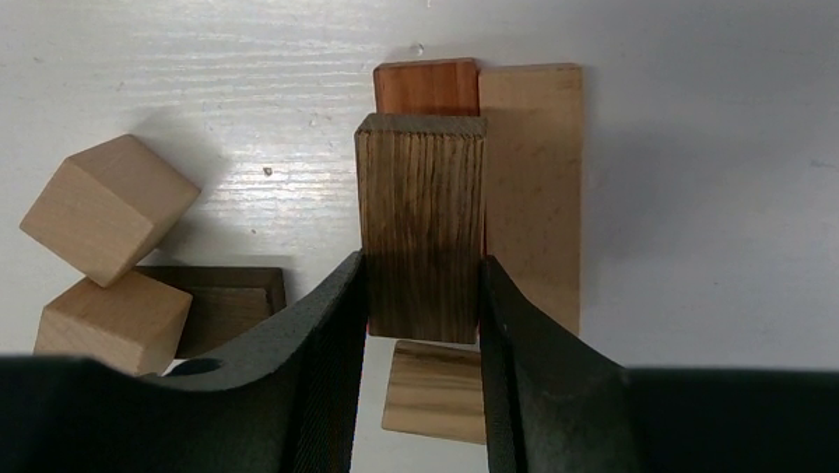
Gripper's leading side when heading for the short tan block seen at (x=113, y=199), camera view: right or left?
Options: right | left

left

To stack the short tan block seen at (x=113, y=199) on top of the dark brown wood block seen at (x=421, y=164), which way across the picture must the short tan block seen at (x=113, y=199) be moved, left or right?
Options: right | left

right

